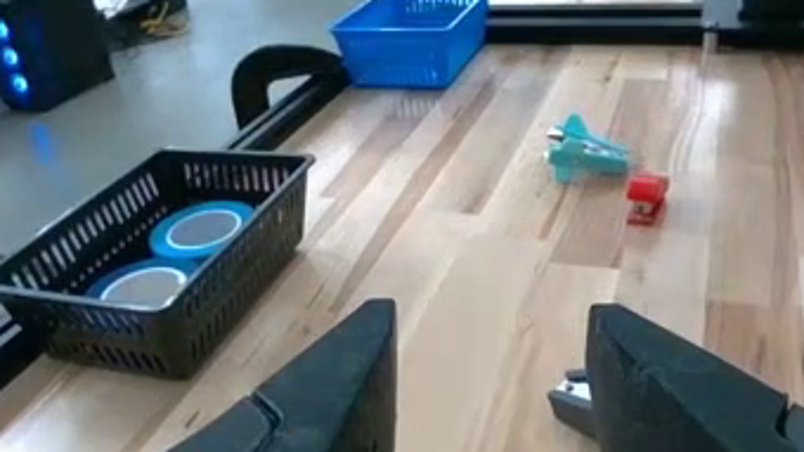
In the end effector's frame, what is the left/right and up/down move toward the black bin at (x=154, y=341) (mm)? You'd move 136 mm to the left and 117 mm down.
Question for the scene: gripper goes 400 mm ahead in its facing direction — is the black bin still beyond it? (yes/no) No.
